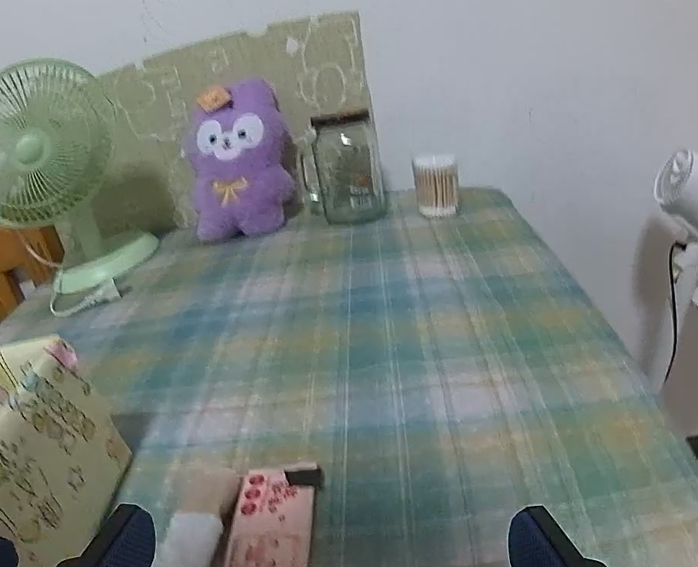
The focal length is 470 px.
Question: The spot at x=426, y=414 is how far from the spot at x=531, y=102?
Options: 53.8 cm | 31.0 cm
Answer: 53.8 cm

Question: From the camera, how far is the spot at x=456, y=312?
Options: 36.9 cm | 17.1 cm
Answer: 36.9 cm

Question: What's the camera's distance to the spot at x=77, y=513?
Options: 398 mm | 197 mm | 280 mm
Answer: 197 mm

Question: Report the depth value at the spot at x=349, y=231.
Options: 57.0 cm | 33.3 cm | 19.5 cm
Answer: 57.0 cm

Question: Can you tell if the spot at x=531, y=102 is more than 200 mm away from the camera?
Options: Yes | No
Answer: Yes

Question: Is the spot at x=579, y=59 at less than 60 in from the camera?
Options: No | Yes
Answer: Yes

